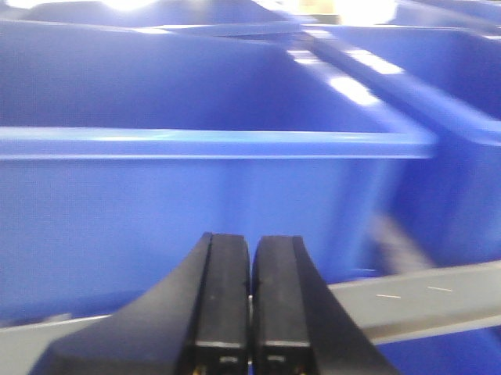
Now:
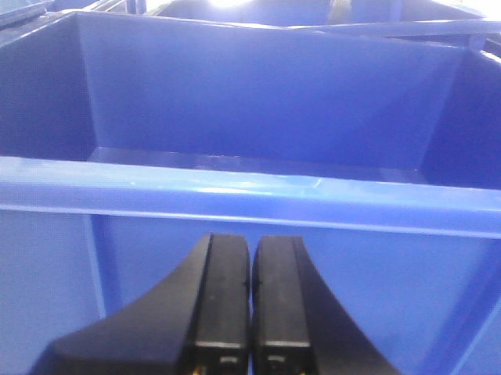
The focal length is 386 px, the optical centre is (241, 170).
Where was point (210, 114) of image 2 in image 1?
[162, 102]
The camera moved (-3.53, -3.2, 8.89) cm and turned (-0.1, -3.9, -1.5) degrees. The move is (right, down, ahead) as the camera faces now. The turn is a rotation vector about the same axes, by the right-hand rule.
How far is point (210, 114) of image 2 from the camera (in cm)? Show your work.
Same point in image 1: (162, 102)
Lens distortion: small
Corrected for the turn = (162, 102) rotated by (0.1, 3.9, 1.5) degrees = (191, 100)
Parallax in x = 191 − 210 = -19 px
Pixels from centre = 191 − 241 = -50 px
Depth = (focal length × move right − pixels from centre × move ahead) ÷ parallax = (386 × (-3.53) − (-50) × 8.89) ÷ (-19) = (-1362.58 − (-444.5)) ÷ (-19) = -918.08 ÷ (-19) = 48.3 cm
